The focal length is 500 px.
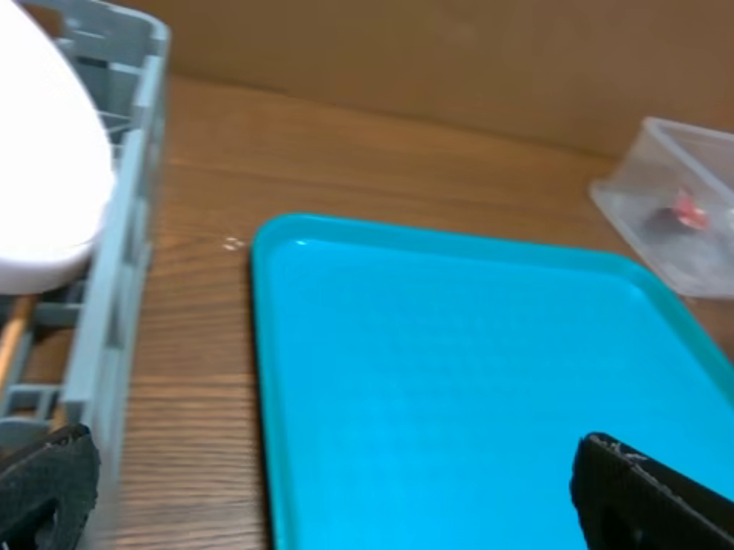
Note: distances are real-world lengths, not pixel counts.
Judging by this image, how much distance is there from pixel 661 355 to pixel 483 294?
0.171 m

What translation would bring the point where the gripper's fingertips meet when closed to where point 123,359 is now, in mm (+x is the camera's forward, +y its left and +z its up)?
(125, 105, -5)

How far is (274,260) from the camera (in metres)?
0.369

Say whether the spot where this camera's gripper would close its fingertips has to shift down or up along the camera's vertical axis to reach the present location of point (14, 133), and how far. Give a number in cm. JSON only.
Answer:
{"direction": "up", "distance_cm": 10.4}

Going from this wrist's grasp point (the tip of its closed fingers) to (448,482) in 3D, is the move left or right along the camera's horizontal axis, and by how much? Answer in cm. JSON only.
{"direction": "right", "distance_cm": 5.4}

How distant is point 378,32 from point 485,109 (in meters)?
0.180

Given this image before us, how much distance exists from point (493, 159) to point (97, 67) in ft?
1.442

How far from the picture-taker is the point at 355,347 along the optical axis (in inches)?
13.30

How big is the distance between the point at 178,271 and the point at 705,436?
41.5cm

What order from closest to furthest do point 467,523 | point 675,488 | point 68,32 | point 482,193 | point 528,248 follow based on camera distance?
point 675,488 → point 467,523 → point 68,32 → point 528,248 → point 482,193

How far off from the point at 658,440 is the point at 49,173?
1.421 ft

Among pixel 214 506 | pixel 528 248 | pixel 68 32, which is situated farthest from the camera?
pixel 528 248

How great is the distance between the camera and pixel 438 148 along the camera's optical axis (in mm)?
592

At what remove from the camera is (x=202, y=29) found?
491 millimetres

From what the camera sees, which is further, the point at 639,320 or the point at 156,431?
the point at 639,320

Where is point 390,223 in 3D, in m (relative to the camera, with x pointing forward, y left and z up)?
(0.423, -0.019, 0.043)

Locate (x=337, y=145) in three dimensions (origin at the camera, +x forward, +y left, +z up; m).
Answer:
(0.520, 0.032, 0.135)

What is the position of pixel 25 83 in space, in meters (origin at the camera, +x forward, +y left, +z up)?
(0.253, 0.182, 0.103)

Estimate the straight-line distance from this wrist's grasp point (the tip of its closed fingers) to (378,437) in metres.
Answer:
0.211

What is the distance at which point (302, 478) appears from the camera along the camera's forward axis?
263mm

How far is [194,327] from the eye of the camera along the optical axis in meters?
0.308

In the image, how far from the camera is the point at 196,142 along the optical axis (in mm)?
444

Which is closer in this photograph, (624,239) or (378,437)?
(378,437)

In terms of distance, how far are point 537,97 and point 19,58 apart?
22.53 inches

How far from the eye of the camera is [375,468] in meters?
0.282

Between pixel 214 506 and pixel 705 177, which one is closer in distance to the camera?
pixel 214 506

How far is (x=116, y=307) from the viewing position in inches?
7.84
